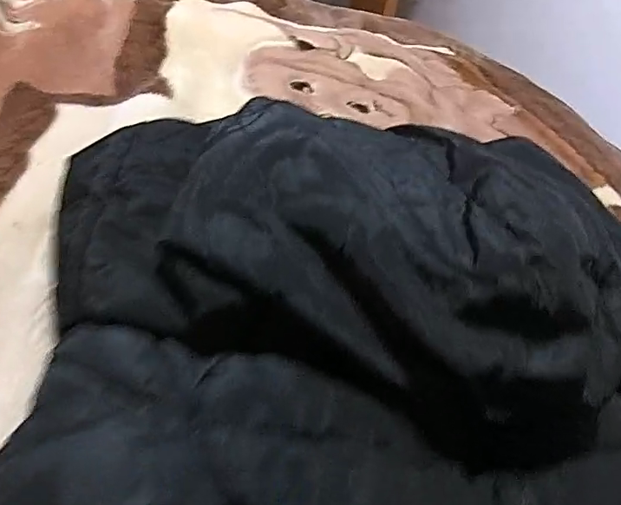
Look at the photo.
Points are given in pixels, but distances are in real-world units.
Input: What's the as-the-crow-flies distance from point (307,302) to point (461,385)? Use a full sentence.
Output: The vector from point (307,302) to point (461,385) has a length of 8.3 centimeters.
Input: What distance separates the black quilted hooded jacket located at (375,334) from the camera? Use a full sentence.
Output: The camera is separated from the black quilted hooded jacket located at (375,334) by 25.4 centimeters.
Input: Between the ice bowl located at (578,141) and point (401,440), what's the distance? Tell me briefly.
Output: This photo doesn't show any ice bowl.
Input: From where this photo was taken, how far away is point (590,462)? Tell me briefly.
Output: The range from the camera to point (590,462) is 25.6 centimeters.
